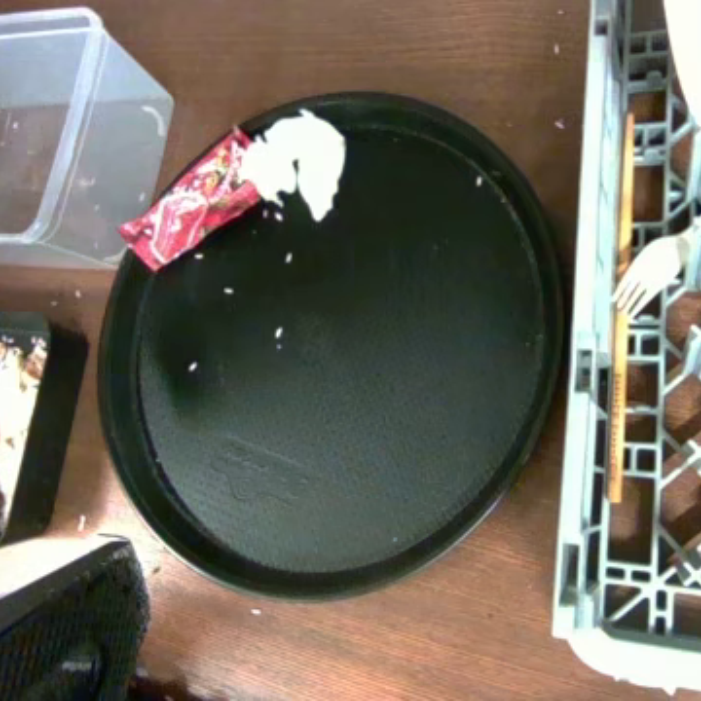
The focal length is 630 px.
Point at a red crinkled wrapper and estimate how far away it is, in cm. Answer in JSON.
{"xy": [207, 197], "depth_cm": 48.2}
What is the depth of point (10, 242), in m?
0.443
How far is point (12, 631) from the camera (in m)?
0.068
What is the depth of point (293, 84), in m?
0.521
